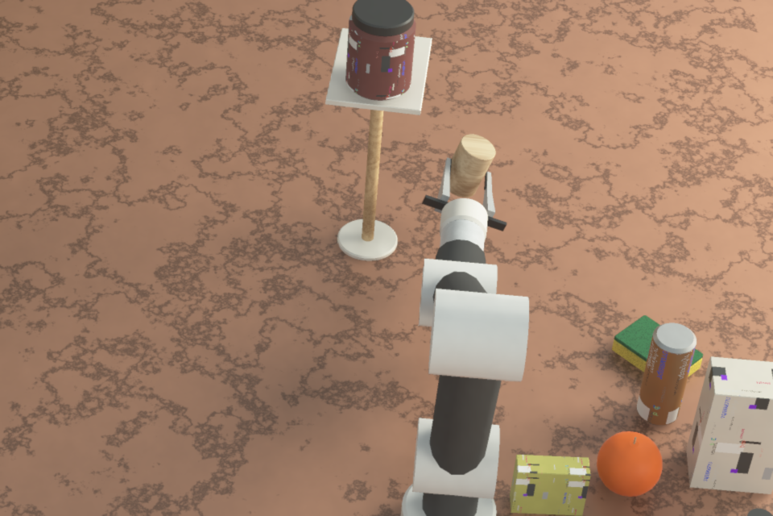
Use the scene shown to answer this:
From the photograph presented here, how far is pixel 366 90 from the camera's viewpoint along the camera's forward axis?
215.3 cm

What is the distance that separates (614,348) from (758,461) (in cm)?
27.6

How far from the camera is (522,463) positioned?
6.651 feet

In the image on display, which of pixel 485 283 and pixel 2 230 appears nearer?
pixel 485 283

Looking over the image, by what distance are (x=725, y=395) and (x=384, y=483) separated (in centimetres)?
41.4

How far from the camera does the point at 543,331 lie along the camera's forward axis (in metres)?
2.300

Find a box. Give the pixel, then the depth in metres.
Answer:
(733, 428), 2.040 metres

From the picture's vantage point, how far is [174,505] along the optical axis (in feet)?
6.695

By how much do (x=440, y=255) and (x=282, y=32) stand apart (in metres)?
0.714

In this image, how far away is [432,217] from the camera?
2461 millimetres

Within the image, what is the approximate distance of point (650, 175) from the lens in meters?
2.564

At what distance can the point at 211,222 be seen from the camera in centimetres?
242.2

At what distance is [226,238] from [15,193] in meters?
0.308

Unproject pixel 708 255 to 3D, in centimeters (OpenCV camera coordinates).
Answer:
(44.9, -0.3, 243.6)

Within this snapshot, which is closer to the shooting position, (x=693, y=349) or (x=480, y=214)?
(x=693, y=349)

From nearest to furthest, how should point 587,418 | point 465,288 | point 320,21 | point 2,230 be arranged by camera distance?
1. point 465,288
2. point 587,418
3. point 2,230
4. point 320,21

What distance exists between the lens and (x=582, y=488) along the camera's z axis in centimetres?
203.4

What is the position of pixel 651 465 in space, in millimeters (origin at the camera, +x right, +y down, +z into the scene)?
(311, 243, 2054)

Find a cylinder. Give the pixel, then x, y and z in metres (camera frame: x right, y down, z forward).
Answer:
(470,164), at (0.113, -0.124, 2.342)
